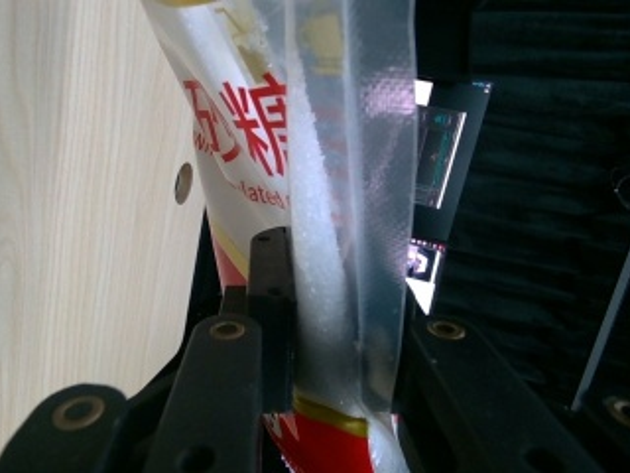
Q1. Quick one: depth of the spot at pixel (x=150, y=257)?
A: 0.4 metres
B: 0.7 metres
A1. A: 0.4 metres

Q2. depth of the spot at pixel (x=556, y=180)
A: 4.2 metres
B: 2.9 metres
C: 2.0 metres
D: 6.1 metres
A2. C: 2.0 metres

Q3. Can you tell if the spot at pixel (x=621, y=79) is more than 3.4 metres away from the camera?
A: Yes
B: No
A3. B: No

